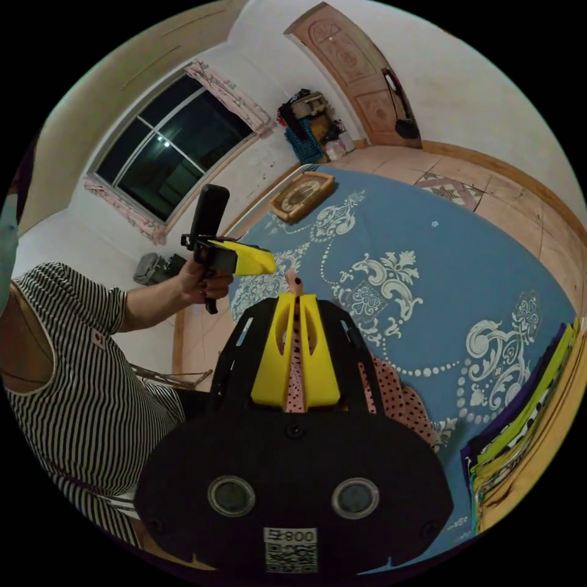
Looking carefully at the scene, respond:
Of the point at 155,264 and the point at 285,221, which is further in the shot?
the point at 155,264

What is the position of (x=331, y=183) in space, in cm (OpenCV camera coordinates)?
(21.4, -67.7, 85.9)

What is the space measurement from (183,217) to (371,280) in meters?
4.120

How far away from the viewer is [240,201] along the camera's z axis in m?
3.456

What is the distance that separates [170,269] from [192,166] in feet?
8.094

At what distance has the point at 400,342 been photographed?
1.330ft

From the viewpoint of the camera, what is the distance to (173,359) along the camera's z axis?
8.451ft

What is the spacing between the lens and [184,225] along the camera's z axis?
3187 millimetres

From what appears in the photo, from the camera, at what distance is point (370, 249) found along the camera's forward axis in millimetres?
579

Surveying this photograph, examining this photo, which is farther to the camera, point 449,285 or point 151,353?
point 151,353

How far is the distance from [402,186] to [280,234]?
713 millimetres

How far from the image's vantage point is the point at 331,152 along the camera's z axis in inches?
101.85

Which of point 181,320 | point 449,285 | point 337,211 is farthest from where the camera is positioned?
point 181,320

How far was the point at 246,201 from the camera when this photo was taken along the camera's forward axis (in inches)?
137.82

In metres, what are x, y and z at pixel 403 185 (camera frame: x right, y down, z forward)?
(0.508, -0.527, 0.599)

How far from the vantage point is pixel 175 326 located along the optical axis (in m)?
3.047

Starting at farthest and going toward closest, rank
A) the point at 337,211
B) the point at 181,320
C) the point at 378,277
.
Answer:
1. the point at 181,320
2. the point at 337,211
3. the point at 378,277

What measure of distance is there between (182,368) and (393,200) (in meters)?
3.467

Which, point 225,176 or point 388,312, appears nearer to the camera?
point 388,312

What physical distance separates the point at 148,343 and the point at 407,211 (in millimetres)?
3727

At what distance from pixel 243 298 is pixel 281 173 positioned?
3.761 m

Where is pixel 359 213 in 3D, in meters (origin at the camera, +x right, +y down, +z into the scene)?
(0.293, -0.386, 0.684)

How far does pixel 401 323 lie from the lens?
42.4cm
